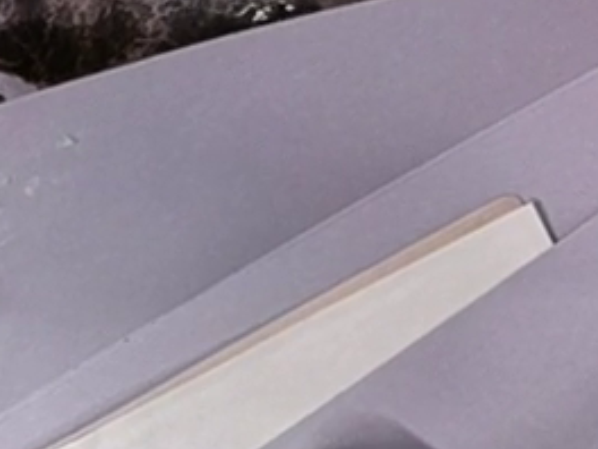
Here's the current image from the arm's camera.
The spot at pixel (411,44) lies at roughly 4.3 in from the camera.
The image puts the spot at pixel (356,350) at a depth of 4.4 in.
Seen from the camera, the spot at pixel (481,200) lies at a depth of 4.3 in.
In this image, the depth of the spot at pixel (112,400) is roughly 4.8 in.
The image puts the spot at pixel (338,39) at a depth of 4.2 in.
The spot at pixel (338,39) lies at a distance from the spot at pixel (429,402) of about 2.1 in.
